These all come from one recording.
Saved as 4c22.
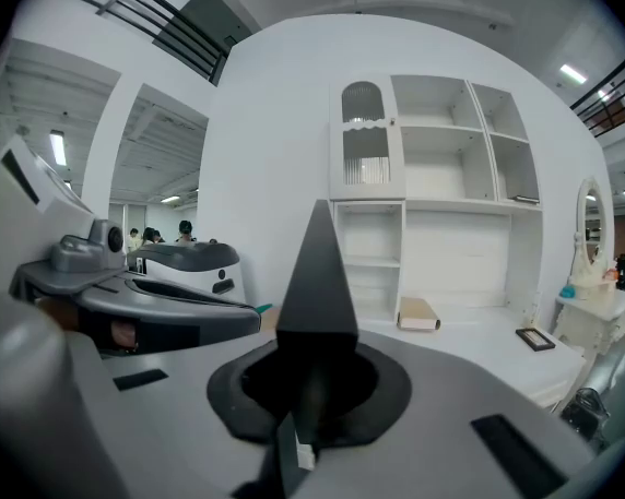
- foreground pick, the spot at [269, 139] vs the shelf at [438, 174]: The shelf at [438, 174]
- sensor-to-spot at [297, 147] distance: 956 mm
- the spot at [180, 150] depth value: 1956 mm
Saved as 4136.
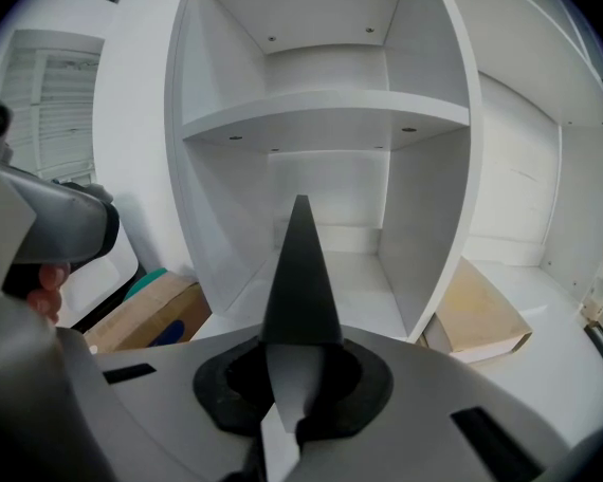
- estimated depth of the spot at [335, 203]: 352 mm
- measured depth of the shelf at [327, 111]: 100 mm
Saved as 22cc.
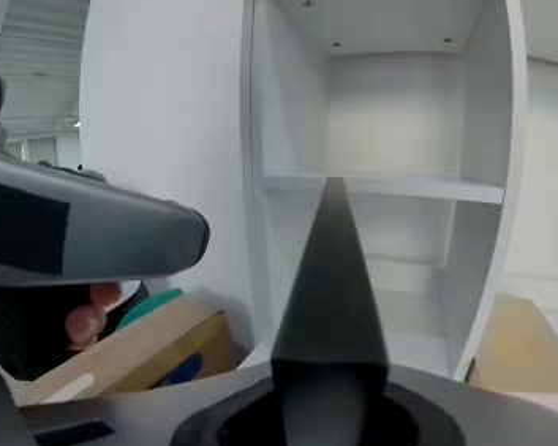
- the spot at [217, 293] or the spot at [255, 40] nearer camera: The spot at [255, 40]
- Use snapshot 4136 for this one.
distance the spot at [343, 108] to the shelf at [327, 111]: 13 mm
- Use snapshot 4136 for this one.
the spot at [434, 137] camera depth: 121 mm
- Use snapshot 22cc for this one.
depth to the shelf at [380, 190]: 218 mm
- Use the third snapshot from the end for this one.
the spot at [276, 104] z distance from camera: 984 mm
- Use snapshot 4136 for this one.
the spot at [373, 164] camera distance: 301 mm
